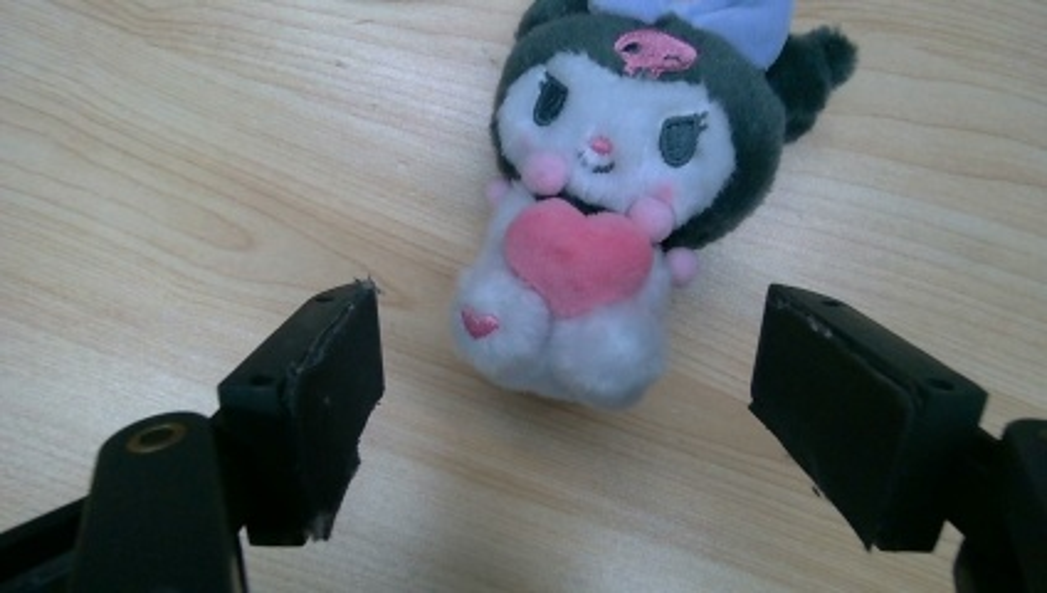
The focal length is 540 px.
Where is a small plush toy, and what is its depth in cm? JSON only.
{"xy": [655, 97], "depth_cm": 11.8}
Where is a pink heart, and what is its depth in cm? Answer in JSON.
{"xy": [579, 255], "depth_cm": 11.0}
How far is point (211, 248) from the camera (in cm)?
15.7
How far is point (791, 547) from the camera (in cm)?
15.6
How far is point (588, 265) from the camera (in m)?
0.110
